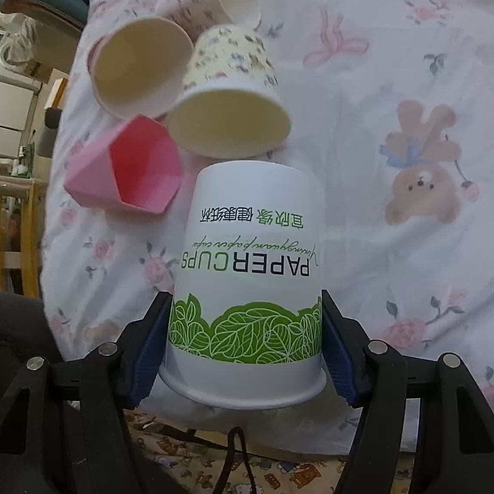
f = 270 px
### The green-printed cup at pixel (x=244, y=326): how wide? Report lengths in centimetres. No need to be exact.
5 centimetres

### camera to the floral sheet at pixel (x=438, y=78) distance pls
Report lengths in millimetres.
115 millimetres

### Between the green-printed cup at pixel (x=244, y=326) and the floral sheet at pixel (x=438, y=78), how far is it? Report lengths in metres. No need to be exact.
0.18 metres

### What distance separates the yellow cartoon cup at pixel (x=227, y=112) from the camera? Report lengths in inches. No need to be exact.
5 inches

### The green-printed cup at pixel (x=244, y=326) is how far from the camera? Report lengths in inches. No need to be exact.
3 inches

